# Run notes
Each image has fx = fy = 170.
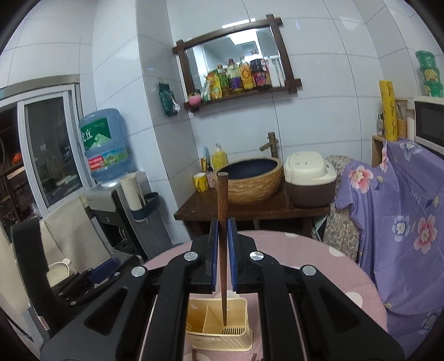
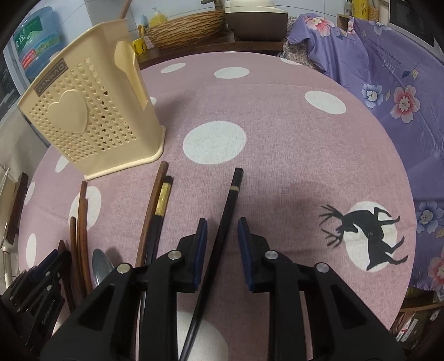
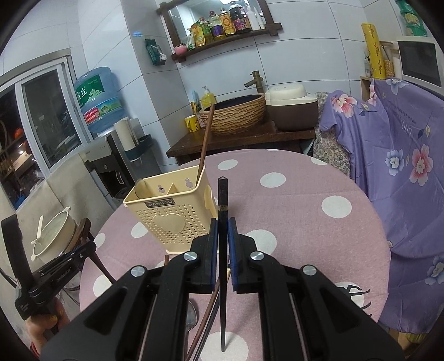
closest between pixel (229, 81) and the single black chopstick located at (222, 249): the single black chopstick located at (222, 249)
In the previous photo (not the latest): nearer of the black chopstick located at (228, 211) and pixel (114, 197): the black chopstick located at (228, 211)
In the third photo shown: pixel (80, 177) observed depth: 81 centimeters
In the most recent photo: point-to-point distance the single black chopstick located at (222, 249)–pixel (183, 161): 93 centimeters
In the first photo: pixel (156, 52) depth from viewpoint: 79 centimeters
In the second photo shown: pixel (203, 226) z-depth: 10 centimeters
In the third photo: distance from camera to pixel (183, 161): 100 centimeters
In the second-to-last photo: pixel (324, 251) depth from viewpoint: 11 centimeters
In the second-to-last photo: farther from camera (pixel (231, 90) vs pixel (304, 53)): pixel (304, 53)
